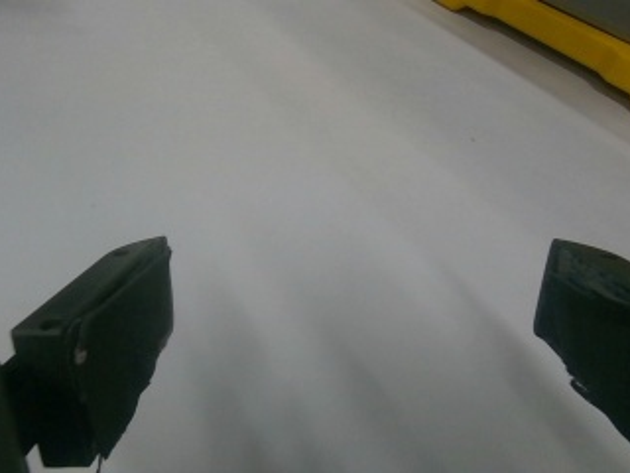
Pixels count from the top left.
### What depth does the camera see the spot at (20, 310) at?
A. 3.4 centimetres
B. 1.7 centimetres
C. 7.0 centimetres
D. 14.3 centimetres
D

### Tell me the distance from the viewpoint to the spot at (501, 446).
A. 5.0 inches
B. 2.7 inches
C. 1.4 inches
A

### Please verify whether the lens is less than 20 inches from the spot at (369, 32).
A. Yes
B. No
A

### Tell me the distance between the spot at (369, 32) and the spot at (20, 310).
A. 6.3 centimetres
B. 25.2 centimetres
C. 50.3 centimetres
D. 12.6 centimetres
B

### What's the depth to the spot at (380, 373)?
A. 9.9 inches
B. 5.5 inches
B

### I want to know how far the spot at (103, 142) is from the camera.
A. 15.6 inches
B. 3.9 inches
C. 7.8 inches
C

